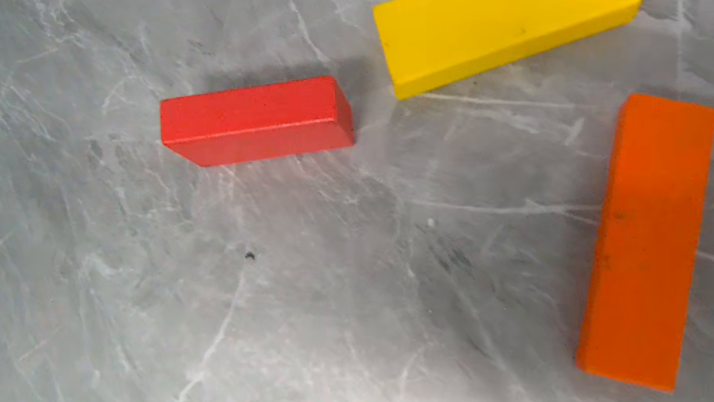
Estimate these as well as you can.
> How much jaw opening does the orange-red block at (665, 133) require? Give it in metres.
Probably around 0.031 metres.
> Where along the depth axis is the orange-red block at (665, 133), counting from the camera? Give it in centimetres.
Approximately 17.5 centimetres.
